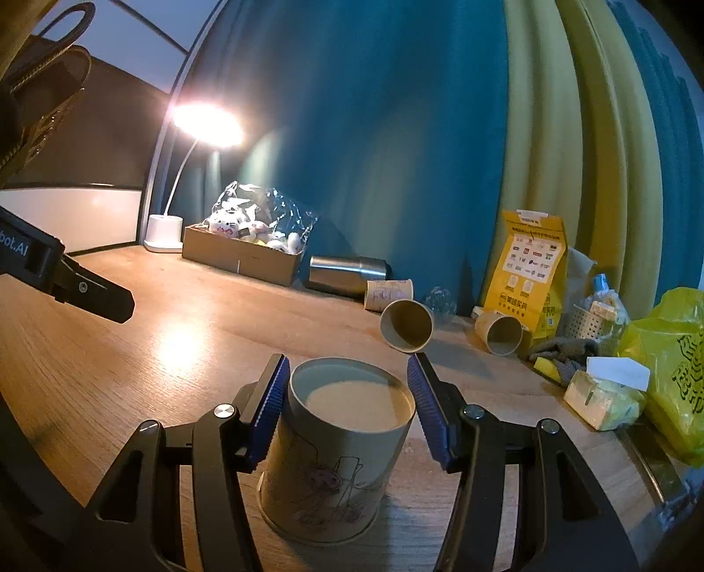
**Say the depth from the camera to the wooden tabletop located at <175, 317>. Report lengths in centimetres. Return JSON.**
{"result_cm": 27.2}

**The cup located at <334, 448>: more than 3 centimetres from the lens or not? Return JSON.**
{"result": true}

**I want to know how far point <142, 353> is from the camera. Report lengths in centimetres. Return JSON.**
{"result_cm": 19.0}

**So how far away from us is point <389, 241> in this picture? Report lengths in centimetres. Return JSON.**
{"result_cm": 60.7}

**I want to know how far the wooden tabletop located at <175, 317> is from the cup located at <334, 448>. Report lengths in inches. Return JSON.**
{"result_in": 10.9}

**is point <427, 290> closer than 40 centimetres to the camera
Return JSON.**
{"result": false}

